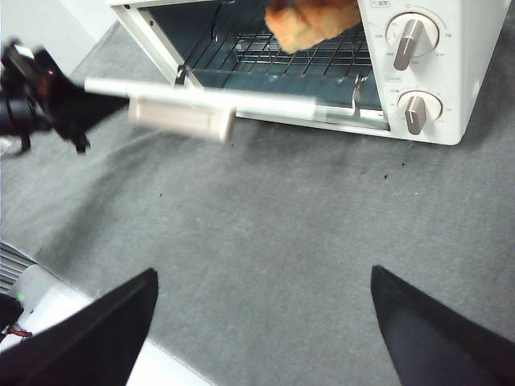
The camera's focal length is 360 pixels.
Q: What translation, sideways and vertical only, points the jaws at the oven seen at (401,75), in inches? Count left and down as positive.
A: [-4.3, -2.1]
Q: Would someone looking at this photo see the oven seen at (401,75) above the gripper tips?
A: yes
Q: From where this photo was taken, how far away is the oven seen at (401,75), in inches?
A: 11.6
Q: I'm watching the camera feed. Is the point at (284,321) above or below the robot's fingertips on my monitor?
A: below
